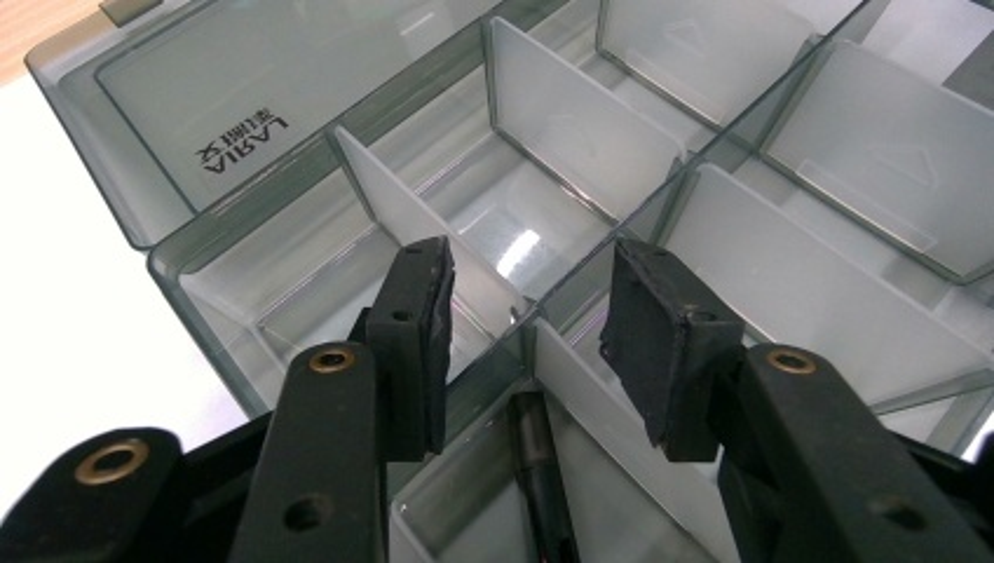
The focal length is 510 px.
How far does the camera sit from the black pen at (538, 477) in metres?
0.106

